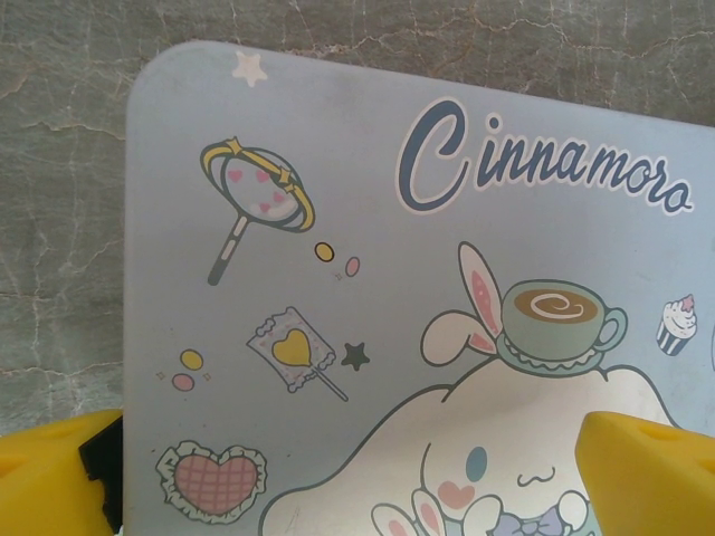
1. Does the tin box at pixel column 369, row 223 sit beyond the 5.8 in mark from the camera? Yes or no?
no
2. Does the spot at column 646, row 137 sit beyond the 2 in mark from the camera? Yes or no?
yes
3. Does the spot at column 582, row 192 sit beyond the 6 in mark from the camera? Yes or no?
no
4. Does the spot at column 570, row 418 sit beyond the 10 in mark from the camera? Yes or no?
no
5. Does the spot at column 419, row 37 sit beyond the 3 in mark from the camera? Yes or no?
yes
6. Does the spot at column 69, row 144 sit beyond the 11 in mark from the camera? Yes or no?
no
